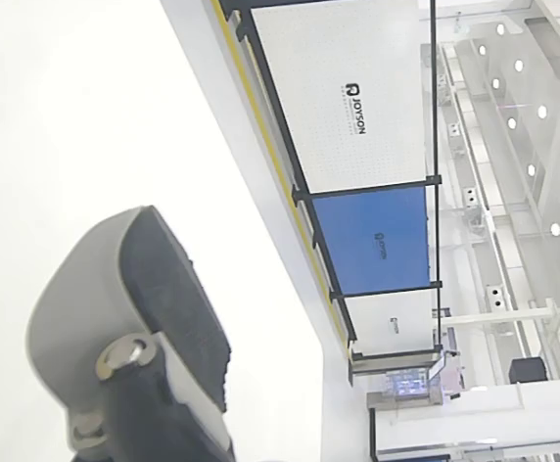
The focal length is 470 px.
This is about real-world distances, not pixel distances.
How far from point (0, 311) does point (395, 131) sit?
2505 millimetres

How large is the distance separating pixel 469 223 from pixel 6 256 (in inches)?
223.25

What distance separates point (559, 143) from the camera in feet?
14.899

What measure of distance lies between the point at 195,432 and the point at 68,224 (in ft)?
0.932

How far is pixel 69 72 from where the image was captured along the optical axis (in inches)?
13.54

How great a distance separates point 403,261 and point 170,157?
10.250ft

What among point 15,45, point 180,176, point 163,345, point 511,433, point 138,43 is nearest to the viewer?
point 163,345

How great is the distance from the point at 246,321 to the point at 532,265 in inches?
213.67

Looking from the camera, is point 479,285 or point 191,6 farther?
point 479,285

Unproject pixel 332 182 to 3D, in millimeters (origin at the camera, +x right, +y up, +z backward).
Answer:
(345, 314, -2924)

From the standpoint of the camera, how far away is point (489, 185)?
5529 mm

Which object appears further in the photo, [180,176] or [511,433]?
[511,433]

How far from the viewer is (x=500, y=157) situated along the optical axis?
5.613m

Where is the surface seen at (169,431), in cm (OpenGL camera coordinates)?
(-1.7, -3.2, -7.9)

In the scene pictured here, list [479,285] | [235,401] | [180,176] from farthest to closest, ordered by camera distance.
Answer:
[479,285] > [235,401] > [180,176]

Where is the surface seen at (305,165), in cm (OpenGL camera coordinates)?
(17.0, 41.0, -286.1)

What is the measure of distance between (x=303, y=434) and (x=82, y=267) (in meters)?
0.859

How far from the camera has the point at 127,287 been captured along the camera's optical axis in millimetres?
99

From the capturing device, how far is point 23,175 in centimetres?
30.3

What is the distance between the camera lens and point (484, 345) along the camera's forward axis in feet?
15.623

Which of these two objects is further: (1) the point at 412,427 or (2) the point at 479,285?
(2) the point at 479,285

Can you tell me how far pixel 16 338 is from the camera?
29.0cm

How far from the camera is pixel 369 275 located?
3.581 m
